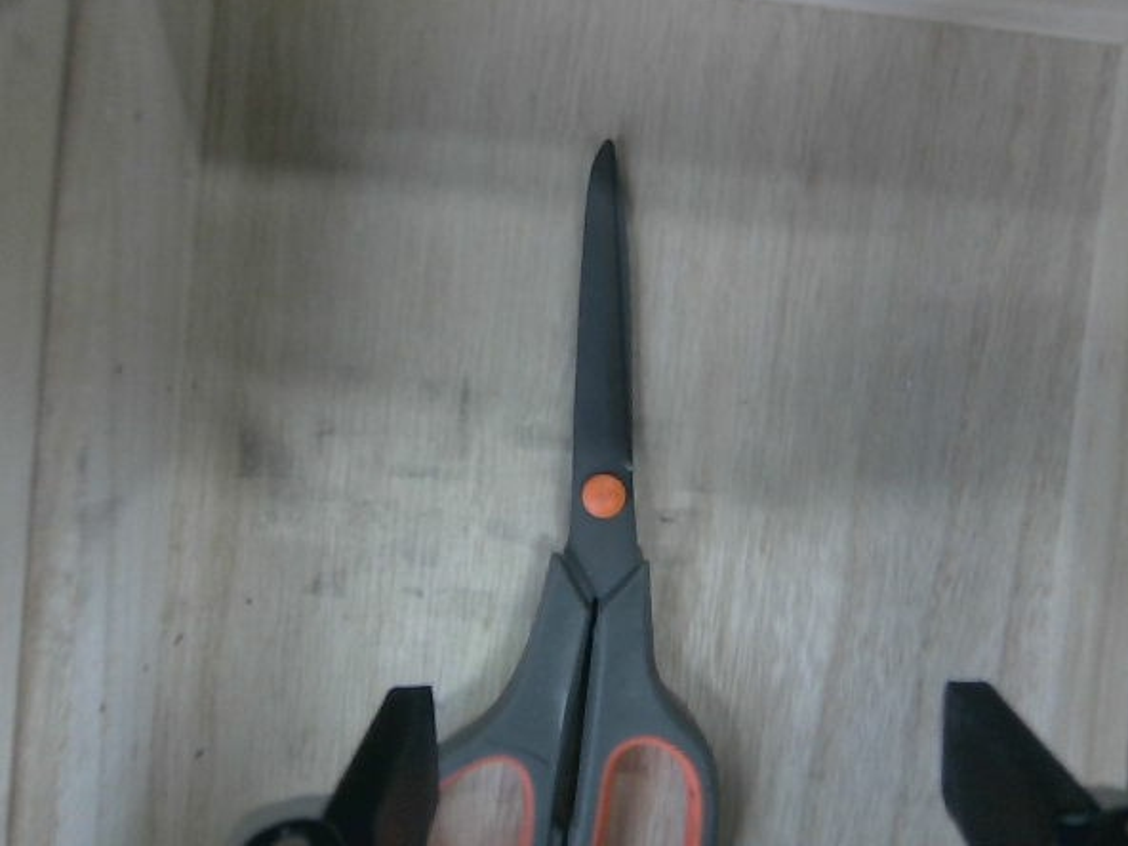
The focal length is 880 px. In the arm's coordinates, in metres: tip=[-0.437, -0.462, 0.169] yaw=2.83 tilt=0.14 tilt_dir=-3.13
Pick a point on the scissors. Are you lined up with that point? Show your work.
Scissors: pixel (604, 503)
Spot straight below the gripper: (644, 633)
Offset right in the image ≈ -0.010 m
Offset up in the image ≈ 0.030 m
Image right, in the arm's axes = (cos(yaw), sin(yaw)) = (cos(2.83), sin(2.83)) = (-0.952, 0.307)
Image up, in the arm's axes = (-sin(yaw), cos(yaw)) = (-0.307, -0.952)
Move = offset right × image right + offset up × image up = -0.010 × (-0.952, 0.307) + 0.030 × (-0.307, -0.952) = (0.000, -0.032) m
Goal = tip + move = (-0.437, -0.462) + (0.000, -0.032) = (-0.437, -0.494) m
Length of the move = √(0.000² + (-0.032)²) = 0.032 m
Lined up (within 0.02 m)? 0.032 ≥ 0.02, so no
